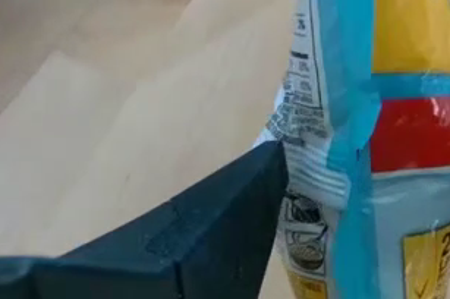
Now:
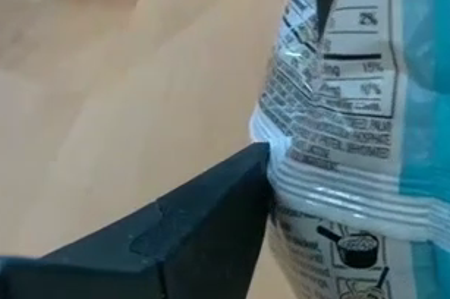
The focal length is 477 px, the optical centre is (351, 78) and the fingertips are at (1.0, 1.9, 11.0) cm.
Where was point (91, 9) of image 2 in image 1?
[148, 4]
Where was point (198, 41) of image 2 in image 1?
[247, 40]
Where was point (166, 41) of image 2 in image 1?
[216, 38]
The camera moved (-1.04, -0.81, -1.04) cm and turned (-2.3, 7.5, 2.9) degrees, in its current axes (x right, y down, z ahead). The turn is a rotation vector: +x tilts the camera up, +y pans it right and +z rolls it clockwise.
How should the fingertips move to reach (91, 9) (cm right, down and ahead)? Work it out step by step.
Same point in image 1: (148, 4)
Lens distortion: small
Without the rotation = (148, 4) rotated by (2.3, -7.5, -2.9) degrees = (63, -9)
Parallax in x = 63 - 91 = -28 px
Pixels from centre = 63 - 351 = -288 px
Depth = (focal length * move right - pixels from centre * move ahead) / parallax = (477 * (-1.04) - (-288) * (-1.04)) / (-28) = (-496.08 - 299.52) / (-28) = -795.6 / (-28) = 28.4 cm
Right of the camera = (x - centre x) * depth / focal length = (91 - 351) * 28.4 / 477 = -15.5 cm
Down from the camera = (y - centre y) * depth / focal length = (9 - 78) * 28.4 / 477 = -4.1 cm
Offset = (right, down, depth) - fingertips = (-15.5, -4.1, 28.4) - (1.0, 1.9, 11.0) = (-16.5, -6.0, 17.4) cm
Between the fingers? no
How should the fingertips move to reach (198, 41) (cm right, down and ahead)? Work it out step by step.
Same point in image 1: (247, 40)
Lens distortion: small
Without the rotation = (247, 40) rotated by (2.3, -7.5, -2.9) degrees = (176, 26)
Parallax in x = 176 - 198 = -22 px
Pixels from centre = 176 - 351 = -175 px
Depth = (focal length * move right - pixels from centre * move ahead) / parallax = (477 * (-1.04) - (-175) * (-1.04)) / (-22) = (-496.08 - 182) / (-22) = -678.08 / (-22) = 30.8 cm
Right of the camera = (x - centre x) * depth / focal length = (198 - 351) * 30.8 / 477 = -9.9 cm
Down from the camera = (y - centre y) * depth / focal length = (41 - 78) * 30.8 / 477 = -2.4 cm
Offset = (right, down, depth) - fingertips = (-9.9, -2.4, 30.8) - (1.0, 1.9, 11.0) = (-10.9, -4.3, 19.8) cm
Between the fingers? no
